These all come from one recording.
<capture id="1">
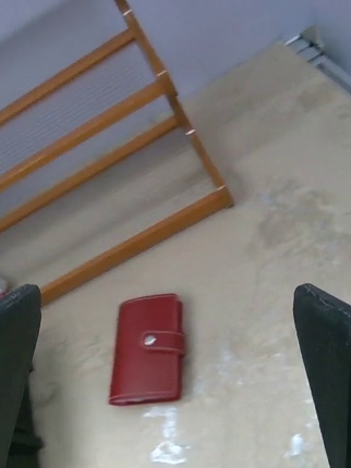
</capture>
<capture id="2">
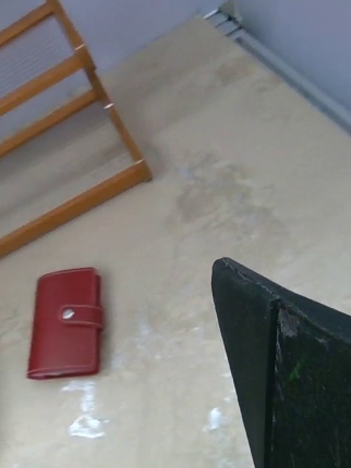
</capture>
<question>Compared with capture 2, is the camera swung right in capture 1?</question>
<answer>no</answer>
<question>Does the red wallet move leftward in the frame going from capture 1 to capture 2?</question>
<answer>yes</answer>
